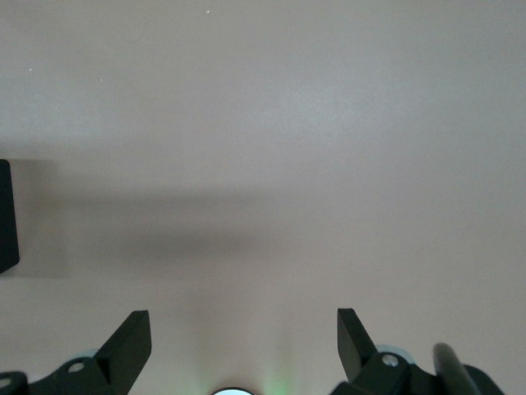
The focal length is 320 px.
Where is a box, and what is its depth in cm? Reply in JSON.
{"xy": [4, 214], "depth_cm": 63.1}
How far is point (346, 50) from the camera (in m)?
0.59
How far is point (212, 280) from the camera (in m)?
0.68
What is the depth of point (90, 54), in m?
0.60
